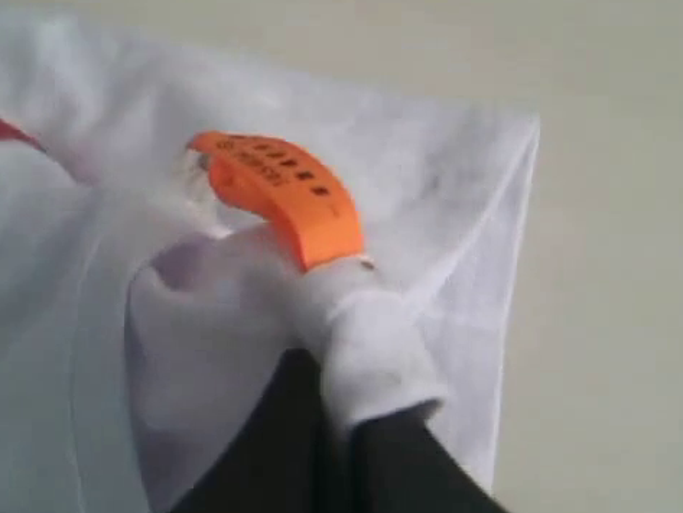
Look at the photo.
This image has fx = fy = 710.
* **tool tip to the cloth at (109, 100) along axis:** 17.3 cm.
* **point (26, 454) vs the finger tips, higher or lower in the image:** Lower.
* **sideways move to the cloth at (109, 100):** Left 8.3 cm.
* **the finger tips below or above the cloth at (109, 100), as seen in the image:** Below.
